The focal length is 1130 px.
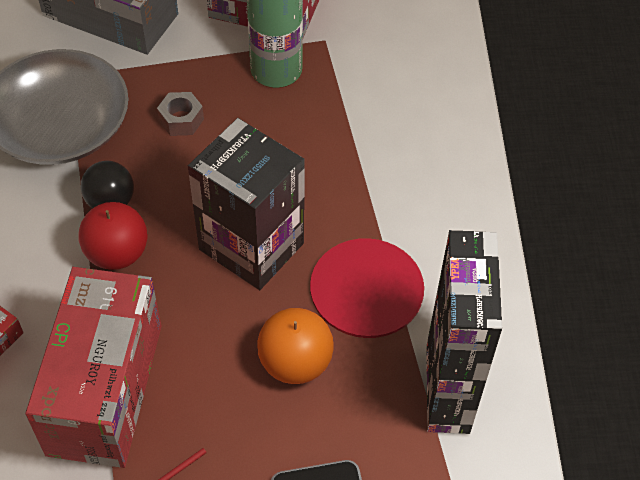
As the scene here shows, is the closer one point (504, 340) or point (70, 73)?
point (504, 340)

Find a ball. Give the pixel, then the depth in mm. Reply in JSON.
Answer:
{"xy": [107, 184], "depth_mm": 1020}

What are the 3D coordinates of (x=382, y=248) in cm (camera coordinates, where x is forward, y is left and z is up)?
(103.5, -5.7, -0.8)

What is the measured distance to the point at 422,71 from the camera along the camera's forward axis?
1165 millimetres

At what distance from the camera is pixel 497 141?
1.115 meters

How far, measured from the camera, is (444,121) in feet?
3.702

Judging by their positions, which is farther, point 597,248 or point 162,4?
point 597,248

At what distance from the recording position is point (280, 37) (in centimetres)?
108.1

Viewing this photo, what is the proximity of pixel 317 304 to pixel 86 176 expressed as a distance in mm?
241

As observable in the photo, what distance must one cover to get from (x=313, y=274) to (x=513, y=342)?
0.615 feet

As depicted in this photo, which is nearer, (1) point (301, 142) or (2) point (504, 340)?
(2) point (504, 340)

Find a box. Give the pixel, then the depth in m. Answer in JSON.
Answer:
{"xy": [95, 367], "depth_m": 0.874}

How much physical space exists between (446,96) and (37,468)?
53.9 cm

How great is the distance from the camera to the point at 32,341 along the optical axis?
983 millimetres

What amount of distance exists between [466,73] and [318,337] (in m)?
0.379

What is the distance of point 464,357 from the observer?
2.712 ft

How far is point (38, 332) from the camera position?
3.242 feet

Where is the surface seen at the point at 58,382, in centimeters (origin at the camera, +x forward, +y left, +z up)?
(86.7, 20.1, -10.9)

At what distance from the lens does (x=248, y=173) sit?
0.924 meters
